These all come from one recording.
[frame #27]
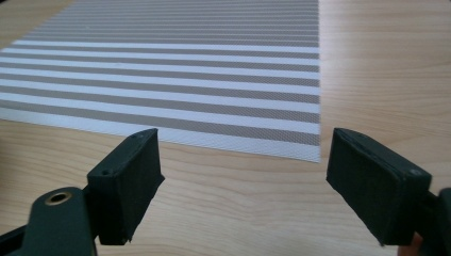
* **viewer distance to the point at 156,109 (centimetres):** 22
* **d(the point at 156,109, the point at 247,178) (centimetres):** 11
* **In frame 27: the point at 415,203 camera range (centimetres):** 6
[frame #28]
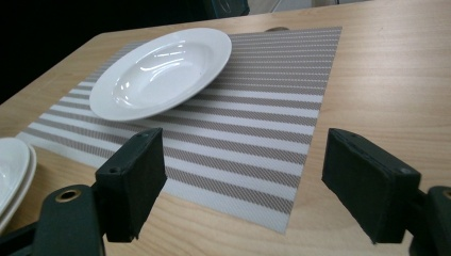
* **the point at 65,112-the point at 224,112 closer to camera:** point at 224,112
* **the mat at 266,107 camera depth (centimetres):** 26
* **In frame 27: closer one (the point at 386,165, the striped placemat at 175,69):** point at 386,165
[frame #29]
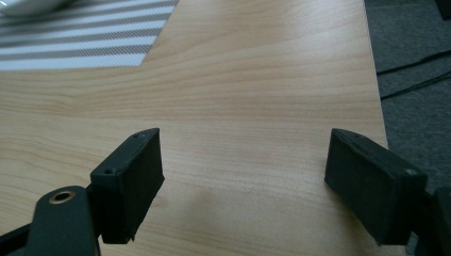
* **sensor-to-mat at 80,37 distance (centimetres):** 24
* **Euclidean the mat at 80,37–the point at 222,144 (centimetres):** 21
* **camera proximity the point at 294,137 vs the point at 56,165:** point at 294,137
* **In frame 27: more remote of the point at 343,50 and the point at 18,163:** point at 343,50
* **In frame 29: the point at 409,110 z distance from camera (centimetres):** 87
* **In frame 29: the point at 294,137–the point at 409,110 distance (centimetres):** 100
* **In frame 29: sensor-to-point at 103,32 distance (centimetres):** 23
